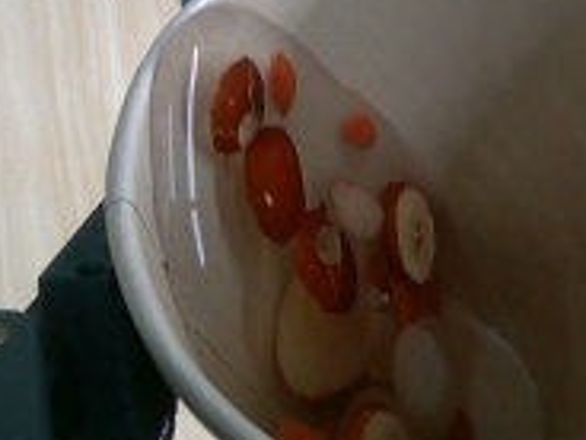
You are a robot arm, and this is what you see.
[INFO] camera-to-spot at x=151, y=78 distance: 8.1 cm
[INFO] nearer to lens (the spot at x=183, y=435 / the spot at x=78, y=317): the spot at x=78, y=317
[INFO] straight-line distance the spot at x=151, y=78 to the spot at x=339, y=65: 3.9 cm
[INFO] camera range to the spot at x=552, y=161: 10.9 cm
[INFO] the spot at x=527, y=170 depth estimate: 11.6 cm
